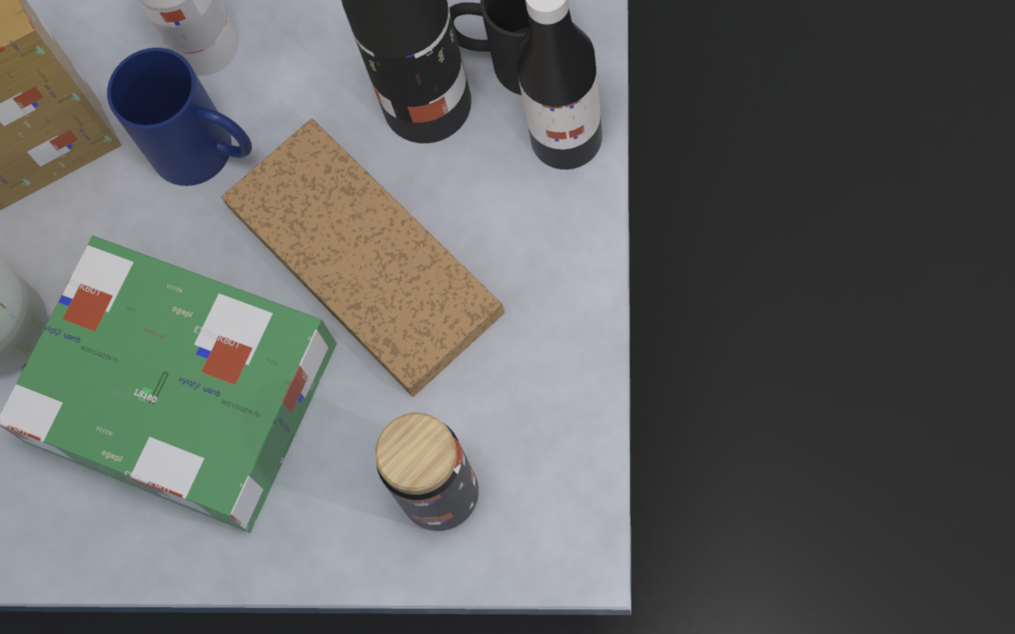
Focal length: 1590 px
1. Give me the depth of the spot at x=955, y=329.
The distance from the camera to the spot at x=955, y=329 comes out to 1.9 m.
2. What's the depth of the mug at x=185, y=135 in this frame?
The range from the camera to the mug at x=185, y=135 is 1.3 m.
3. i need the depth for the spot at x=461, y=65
The spot at x=461, y=65 lies at roughly 1.3 m from the camera.
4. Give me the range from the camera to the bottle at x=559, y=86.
The bottle at x=559, y=86 sits 1.2 m from the camera.
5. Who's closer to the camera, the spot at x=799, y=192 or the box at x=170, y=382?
From the camera's viewpoint, the closer of the spot at x=799, y=192 and the box at x=170, y=382 is the box at x=170, y=382.
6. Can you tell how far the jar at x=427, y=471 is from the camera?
From the viewpoint of this photo, the jar at x=427, y=471 is 1.1 m away.
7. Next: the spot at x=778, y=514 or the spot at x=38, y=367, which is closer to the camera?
For the spot at x=778, y=514 versus the spot at x=38, y=367, closer to the camera is the spot at x=38, y=367.
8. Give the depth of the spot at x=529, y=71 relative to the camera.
Looking through the camera, the spot at x=529, y=71 is about 1.2 m away.
